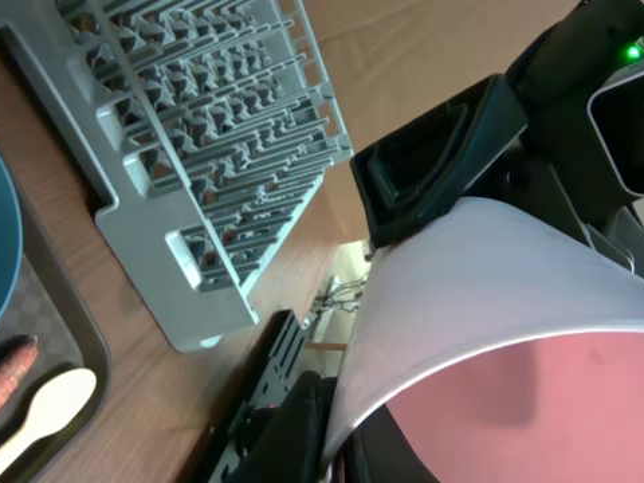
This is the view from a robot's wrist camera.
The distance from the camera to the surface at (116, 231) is 38.2 centimetres.
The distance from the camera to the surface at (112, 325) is 37.9 centimetres.
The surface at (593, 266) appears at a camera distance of 7.1 centimetres.
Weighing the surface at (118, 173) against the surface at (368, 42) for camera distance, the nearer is the surface at (118, 173).
